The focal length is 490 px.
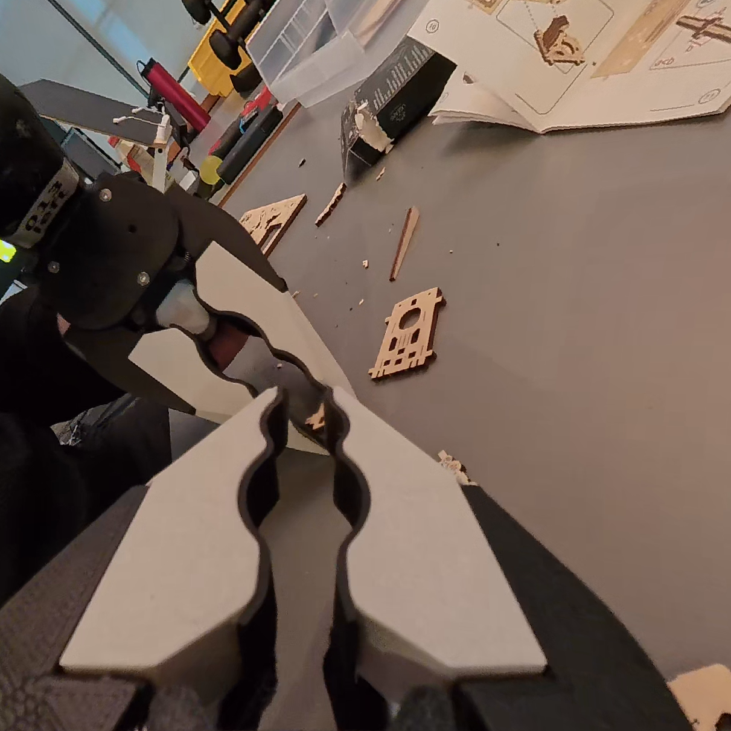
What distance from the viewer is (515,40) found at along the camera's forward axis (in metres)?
0.28

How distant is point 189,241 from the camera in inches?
8.84

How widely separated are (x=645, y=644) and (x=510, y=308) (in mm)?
133

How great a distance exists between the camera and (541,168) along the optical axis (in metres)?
0.26

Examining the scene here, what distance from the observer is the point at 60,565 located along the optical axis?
0.07 meters

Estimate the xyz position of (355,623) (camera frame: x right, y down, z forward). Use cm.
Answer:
(-0.2, 3.8, 6.6)

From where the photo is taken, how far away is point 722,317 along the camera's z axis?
0.514 ft

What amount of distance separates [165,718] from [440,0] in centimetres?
32.8

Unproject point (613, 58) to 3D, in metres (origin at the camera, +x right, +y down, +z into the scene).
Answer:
(0.112, -0.137, 0.269)

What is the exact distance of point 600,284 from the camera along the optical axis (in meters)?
0.19

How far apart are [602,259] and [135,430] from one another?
0.34 metres

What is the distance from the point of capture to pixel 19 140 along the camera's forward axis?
5.94 inches

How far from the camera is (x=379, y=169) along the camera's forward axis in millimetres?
404

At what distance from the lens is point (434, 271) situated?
26.9 centimetres

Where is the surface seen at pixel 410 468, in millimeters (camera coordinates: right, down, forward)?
(9, 22, 99)
